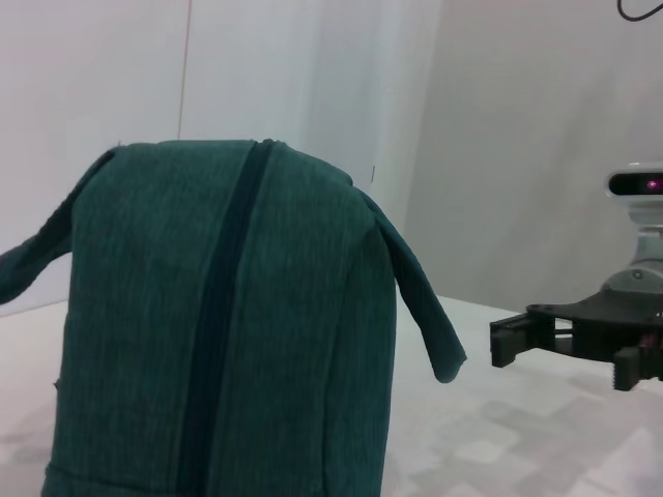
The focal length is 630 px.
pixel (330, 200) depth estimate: 25.2 centimeters
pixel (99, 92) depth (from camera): 61.0 centimeters
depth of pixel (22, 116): 53.6 centimeters
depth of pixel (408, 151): 153.9 centimeters
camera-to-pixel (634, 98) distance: 145.9 centimeters
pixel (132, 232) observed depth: 23.6 centimeters
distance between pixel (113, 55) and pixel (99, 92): 3.9 centimeters
